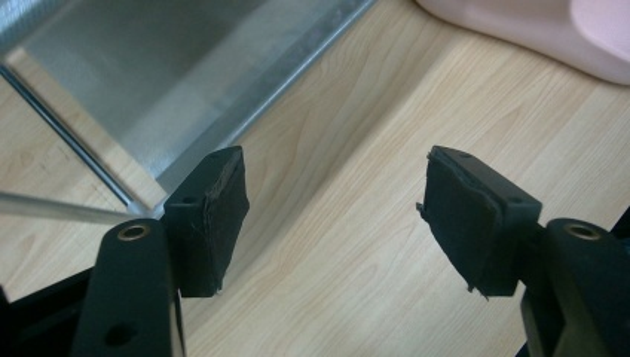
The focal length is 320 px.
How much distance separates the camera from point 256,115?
285 millimetres

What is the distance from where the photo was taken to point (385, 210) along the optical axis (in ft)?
0.891

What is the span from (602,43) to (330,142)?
24.3 cm

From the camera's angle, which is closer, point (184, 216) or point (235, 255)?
point (184, 216)

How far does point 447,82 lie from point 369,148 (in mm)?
97

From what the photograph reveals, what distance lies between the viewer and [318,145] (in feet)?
0.927

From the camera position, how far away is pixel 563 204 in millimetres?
272

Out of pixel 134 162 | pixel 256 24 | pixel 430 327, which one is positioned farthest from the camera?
pixel 256 24

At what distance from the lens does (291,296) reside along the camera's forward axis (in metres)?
0.259

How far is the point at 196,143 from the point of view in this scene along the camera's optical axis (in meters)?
0.281

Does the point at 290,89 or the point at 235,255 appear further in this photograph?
the point at 290,89

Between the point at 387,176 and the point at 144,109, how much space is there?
0.734 ft

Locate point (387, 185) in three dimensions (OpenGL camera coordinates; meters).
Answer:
(0.063, -0.006, -0.276)

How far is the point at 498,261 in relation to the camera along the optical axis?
0.253ft

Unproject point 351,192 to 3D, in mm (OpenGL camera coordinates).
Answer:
(32, -13, -275)

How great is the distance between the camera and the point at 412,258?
264mm

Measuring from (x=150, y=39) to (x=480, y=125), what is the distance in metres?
0.314

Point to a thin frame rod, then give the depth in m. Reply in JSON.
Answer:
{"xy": [66, 134], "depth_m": 0.284}
